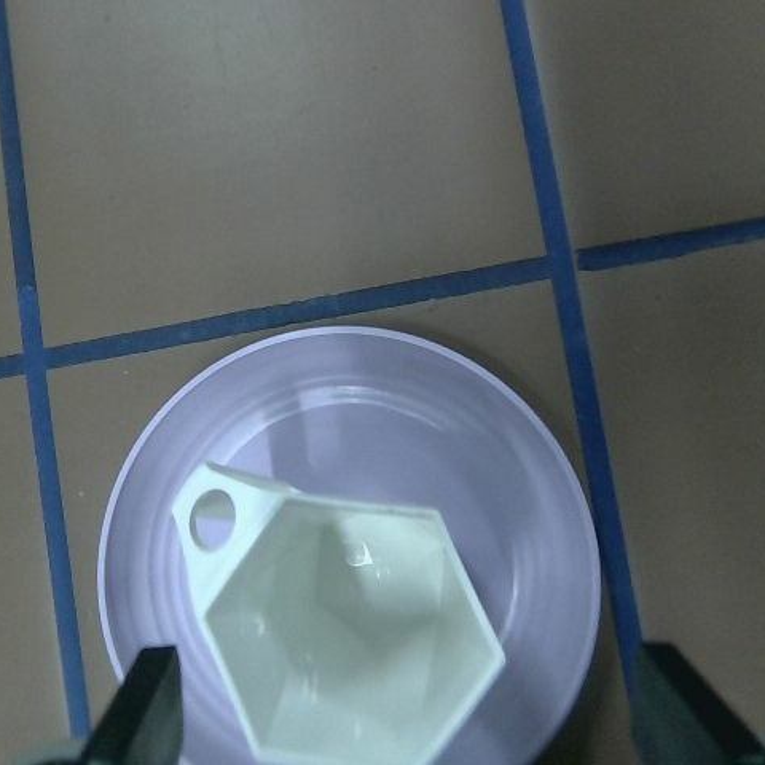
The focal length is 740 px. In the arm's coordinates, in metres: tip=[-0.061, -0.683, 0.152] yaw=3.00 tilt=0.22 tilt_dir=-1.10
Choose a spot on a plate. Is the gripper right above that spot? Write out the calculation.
Plate: pixel (525, 478)
Going straight down, the gripper lands at: (430, 548)
Offset right in the picture ~ 0.039 m
Offset up in the picture ~ 0.029 m
Picture right, in the arm's axes = (cos(yaw), sin(yaw)) = (cos(3.00), sin(3.00)) = (-0.990, 0.141)
Picture up, in the arm's axes = (-sin(yaw), cos(yaw)) = (-0.141, -0.990)
Move = offset right * picture right + offset up * picture up = 0.039 * (-0.990, 0.141) + 0.029 * (-0.141, -0.990) = (-0.043, -0.023) m
Target = tip + move = (-0.061, -0.683) + (-0.043, -0.023) = (-0.104, -0.706) m
Length of the move = sqrt((-0.043)**2 + (-0.023)**2) = 0.049 m
Lined up (within 0.02 m)? 0.049 >= 0.02, so no
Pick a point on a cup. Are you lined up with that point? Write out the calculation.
Cup: pixel (340, 638)
Going straight down, the gripper lands at: (430, 548)
Offset right in the picture ~ -0.037 m
Offset up in the picture ~ -0.037 m
Picture right, in the arm's axes = (cos(yaw), sin(yaw)) = (cos(3.00), sin(3.00)) = (-0.990, 0.141)
Picture up, in the arm's axes = (-sin(yaw), cos(yaw)) = (-0.141, -0.990)
Move = offset right * picture right + offset up * picture up = -0.037 * (-0.990, 0.141) + (-0.037) * (-0.141, -0.990) = (0.042, 0.031) m
Target = tip + move = (-0.061, -0.683) + (0.042, 0.031) = (-0.019, -0.652) m
Length of the move = sqrt(0.042**2 + 0.031**2) = 0.052 m
Lined up (within 0.02 m)? 0.052 >= 0.02, so no
